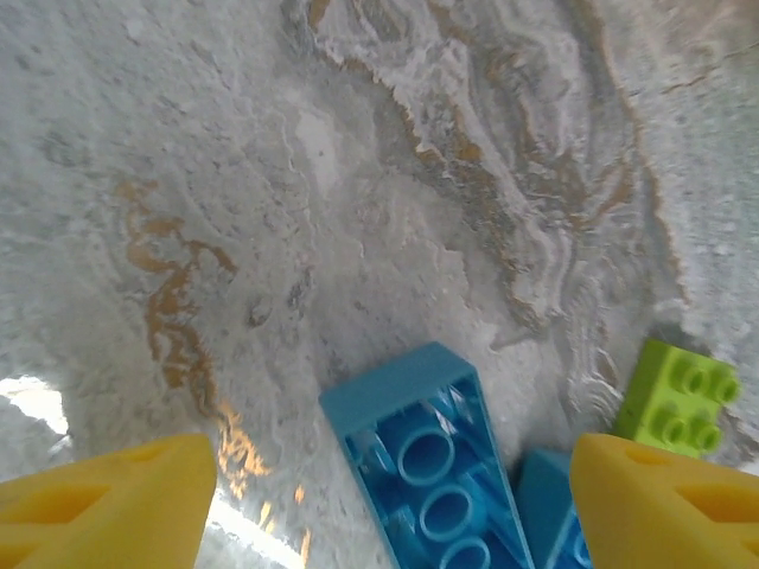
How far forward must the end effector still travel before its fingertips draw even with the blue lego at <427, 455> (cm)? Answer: 0.6
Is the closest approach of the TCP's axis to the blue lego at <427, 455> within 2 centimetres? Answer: Yes
